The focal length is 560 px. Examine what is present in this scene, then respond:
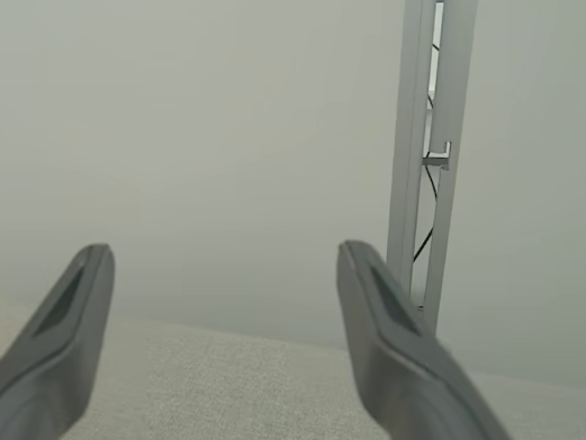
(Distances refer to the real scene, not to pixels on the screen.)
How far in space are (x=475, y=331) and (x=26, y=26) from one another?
0.714 metres

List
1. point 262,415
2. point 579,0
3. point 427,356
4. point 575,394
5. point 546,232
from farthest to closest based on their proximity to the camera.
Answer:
point 546,232 → point 579,0 → point 575,394 → point 262,415 → point 427,356

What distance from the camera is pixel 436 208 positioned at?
27.64 inches

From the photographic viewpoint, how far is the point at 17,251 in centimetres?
82.1

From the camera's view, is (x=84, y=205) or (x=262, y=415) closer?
(x=262, y=415)

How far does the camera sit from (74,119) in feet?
2.422

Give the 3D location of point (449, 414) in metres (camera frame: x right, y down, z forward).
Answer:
(0.019, 0.024, 0.072)

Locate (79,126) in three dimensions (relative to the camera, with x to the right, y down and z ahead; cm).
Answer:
(-29.7, -13.1, 74.0)

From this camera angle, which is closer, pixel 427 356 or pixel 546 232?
pixel 427 356

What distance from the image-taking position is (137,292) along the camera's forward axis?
0.802 meters

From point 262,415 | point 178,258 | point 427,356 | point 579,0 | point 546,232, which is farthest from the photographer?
point 178,258

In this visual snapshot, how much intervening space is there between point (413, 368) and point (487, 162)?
63.3cm

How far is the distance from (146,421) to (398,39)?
492 mm

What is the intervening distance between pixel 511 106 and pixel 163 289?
50.5cm

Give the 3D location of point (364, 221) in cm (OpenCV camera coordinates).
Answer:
(8.7, 0.1, 71.3)

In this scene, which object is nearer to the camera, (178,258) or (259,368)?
(259,368)

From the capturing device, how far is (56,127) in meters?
0.747

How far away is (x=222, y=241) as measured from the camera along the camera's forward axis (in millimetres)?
753

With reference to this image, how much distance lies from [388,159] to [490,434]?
630mm

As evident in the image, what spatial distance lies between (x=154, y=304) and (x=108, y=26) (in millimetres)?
394

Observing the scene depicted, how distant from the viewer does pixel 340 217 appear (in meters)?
0.716

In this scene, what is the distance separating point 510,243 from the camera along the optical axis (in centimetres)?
69.3

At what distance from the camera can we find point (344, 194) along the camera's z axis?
0.706 metres
